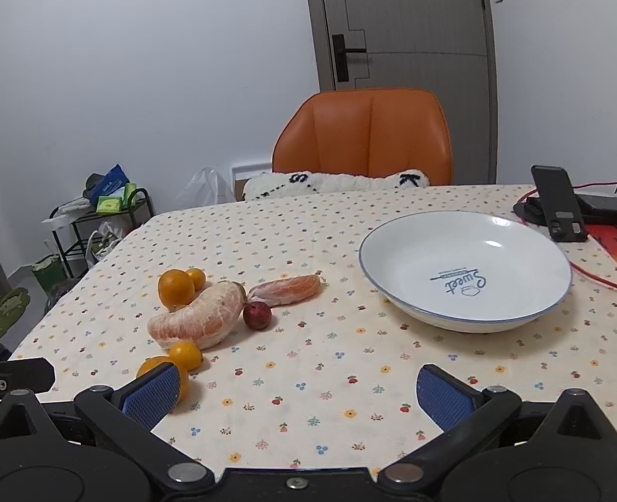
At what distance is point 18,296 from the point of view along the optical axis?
200.2 cm

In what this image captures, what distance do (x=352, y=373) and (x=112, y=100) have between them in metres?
2.021

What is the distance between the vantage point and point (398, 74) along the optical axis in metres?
1.591

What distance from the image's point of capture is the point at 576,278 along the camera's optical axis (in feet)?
1.051

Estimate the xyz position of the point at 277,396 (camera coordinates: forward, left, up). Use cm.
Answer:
(24.8, 2.2, -10.3)

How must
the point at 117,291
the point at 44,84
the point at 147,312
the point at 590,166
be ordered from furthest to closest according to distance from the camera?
the point at 44,84, the point at 590,166, the point at 117,291, the point at 147,312

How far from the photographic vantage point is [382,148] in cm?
89.9

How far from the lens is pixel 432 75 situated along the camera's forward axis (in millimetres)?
1576

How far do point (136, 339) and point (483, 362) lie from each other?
12.16 inches

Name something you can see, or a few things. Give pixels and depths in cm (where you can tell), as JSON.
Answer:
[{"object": "empty white bowl", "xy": [390, 280]}, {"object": "stand", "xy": [556, 201], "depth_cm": 41.4}, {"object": "dark red fruit", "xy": [257, 316], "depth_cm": 31.4}]

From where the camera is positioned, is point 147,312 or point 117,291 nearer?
point 147,312

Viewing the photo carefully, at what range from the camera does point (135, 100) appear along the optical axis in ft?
5.576

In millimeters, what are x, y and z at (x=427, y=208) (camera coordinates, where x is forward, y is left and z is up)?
(522, -174, 63)

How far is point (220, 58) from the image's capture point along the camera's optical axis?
1.605m

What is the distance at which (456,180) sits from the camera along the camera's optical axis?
71.27 inches

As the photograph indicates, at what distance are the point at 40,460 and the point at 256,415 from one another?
0.203 metres

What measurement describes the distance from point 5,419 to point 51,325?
383 millimetres

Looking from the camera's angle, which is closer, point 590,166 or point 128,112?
point 590,166
